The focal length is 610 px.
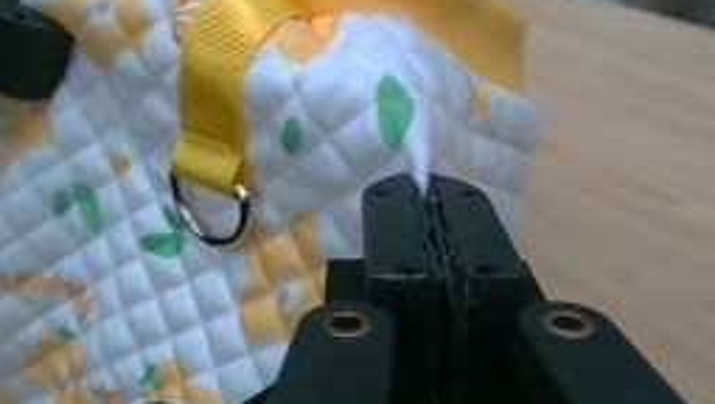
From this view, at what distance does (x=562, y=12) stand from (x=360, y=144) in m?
0.40

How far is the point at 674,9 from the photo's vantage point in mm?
1510

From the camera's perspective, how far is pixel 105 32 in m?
0.14

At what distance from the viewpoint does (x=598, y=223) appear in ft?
0.99

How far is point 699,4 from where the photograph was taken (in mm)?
1522

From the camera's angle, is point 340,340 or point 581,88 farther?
point 581,88

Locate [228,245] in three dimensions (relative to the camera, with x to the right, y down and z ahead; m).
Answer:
(-0.032, 0.011, 0.152)

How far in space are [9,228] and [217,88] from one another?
0.08m

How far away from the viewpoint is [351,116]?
121 mm

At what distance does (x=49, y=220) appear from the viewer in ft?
0.56

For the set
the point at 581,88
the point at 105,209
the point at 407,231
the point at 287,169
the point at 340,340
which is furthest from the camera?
the point at 581,88

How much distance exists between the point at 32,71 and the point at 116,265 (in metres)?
0.06

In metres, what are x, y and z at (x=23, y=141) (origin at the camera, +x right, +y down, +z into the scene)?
(-0.092, -0.017, 0.169)

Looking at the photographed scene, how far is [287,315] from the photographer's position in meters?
0.15

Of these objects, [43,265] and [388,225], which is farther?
[43,265]

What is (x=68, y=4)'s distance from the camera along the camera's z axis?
146mm

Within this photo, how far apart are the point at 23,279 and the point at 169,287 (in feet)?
0.16
